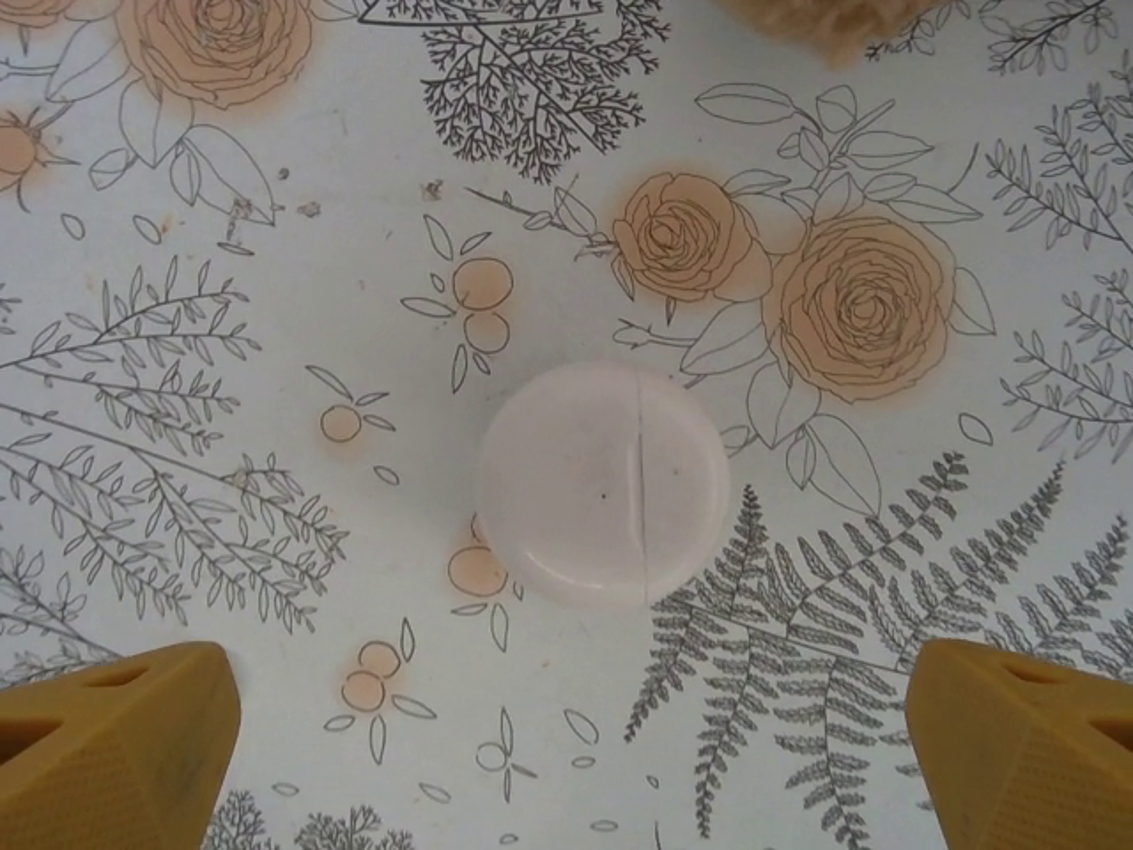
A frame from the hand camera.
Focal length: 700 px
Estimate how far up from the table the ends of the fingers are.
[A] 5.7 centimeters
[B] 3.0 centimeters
A
